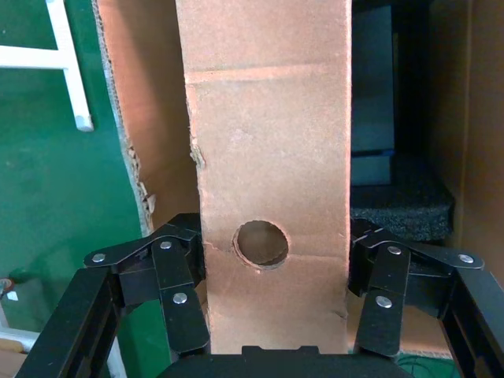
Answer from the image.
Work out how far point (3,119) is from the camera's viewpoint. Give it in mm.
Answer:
1360 millimetres.
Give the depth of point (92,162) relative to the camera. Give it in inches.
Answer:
Point (92,162) sits about 52.2 inches away.
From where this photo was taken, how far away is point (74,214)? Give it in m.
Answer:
1.446 metres, roughly.
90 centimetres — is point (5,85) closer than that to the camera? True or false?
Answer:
false
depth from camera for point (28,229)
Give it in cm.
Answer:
Its depth is about 154.9 centimetres.
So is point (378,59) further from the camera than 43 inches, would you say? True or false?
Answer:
false
